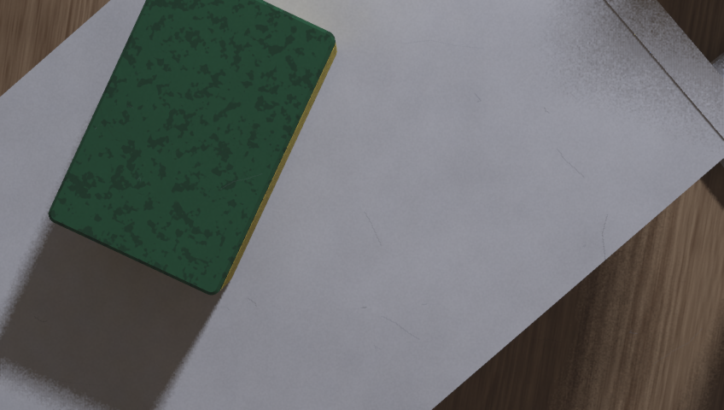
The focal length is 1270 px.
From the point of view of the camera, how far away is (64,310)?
41.7 cm

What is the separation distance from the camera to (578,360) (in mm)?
609

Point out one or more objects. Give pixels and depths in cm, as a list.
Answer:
- sponge (194,134): 37.6 cm

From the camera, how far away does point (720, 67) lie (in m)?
0.589

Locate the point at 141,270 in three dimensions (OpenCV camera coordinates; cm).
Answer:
(-7.3, 2.2, 41.6)

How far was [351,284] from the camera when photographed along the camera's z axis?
417 millimetres

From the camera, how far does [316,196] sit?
41.6 centimetres

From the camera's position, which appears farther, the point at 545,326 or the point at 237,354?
the point at 545,326

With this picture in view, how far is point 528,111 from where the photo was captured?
0.415 m

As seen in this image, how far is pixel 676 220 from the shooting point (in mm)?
606

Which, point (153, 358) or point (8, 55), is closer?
point (153, 358)

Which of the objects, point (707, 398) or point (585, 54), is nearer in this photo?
point (585, 54)

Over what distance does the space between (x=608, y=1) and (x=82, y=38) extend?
0.565 feet

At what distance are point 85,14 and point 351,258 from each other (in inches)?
9.82

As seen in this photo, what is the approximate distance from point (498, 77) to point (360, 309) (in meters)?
0.089

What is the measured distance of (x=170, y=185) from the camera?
376 millimetres

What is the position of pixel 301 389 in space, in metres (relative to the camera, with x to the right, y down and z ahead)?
(-0.020, 0.061, 0.418)

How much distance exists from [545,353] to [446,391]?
0.200 m
